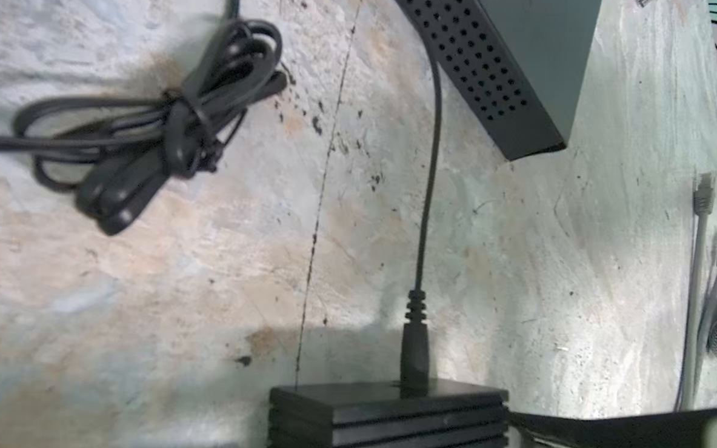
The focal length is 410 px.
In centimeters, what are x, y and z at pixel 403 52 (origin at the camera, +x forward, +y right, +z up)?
(15.8, 1.6, 5.8)

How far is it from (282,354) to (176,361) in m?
0.027

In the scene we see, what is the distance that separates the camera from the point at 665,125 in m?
0.363

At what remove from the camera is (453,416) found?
100 mm

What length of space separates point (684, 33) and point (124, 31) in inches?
21.18

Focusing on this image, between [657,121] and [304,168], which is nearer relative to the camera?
[304,168]

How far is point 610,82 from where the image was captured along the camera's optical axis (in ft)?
0.964

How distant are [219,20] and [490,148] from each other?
12.1cm

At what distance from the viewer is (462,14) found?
15.3cm

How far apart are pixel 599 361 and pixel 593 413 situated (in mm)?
27

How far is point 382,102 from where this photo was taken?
0.146 m

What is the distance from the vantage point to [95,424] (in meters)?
0.077

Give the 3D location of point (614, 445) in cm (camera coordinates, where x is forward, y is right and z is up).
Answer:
(11.7, 7.5, -6.1)

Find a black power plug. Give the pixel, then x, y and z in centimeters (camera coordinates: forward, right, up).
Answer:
[415, 350], at (11.6, 1.6, -3.5)

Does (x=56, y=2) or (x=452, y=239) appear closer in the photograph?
(x=56, y=2)

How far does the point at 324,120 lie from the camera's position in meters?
0.128

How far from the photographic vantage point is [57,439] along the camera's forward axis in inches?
2.85

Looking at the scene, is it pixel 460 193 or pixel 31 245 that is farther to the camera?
pixel 460 193
